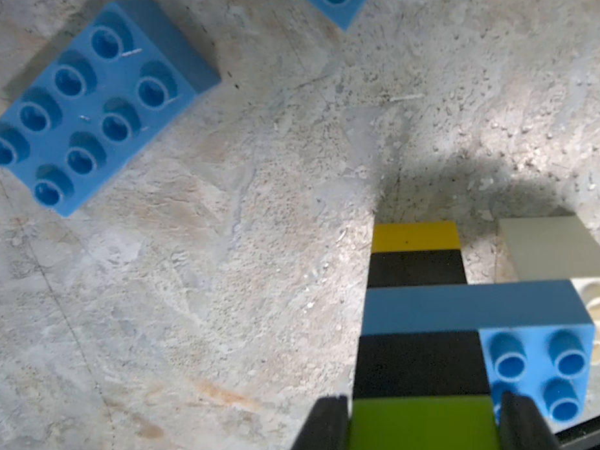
(1) is the long blue brick at (99, 105) closer than 6 centimeters to the camera
Yes or no?
Solution: No.
(2) Please tell me the depth of the lime brick at (422, 445) as seen from the camera. Answer in a sentence.
Solution: The camera is separated from the lime brick at (422, 445) by 7.5 centimeters.
(3) Depth estimate for the spot at pixel (312, 402), please. Answer in a sentence.
Solution: The camera sees the spot at pixel (312, 402) at a depth of 20.8 centimeters.
(4) Would you say the spot at pixel (300, 413) lies more than 30 centimeters from where the camera is? Yes or no?
Solution: No.
(5) How far off is the spot at pixel (30, 175) from whoever took this picture? Answer in a sentence.
Solution: The camera is separated from the spot at pixel (30, 175) by 15.4 centimeters.
(6) Is it the case that the spot at pixel (345, 123) is closer to the camera than the spot at pixel (219, 273)? Yes or no?
Solution: Yes.
(7) Need depth of the spot at pixel (95, 377) from the camera. Answer in a sentence.
Solution: The z-distance from the camera to the spot at pixel (95, 377) is 22.3 centimeters.
(8) Give me the direct distance from the spot at pixel (345, 123) to the long blue brick at (99, 105). Answer in a sentence.
Solution: The vector from the spot at pixel (345, 123) to the long blue brick at (99, 105) has a length of 6.9 centimeters.
